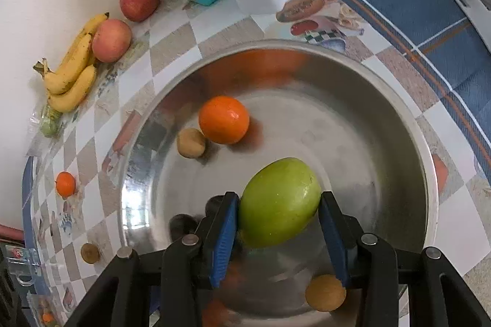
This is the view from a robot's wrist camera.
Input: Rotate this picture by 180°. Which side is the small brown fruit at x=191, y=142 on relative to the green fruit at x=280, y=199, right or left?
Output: right
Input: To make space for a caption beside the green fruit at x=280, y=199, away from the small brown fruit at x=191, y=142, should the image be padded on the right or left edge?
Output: right
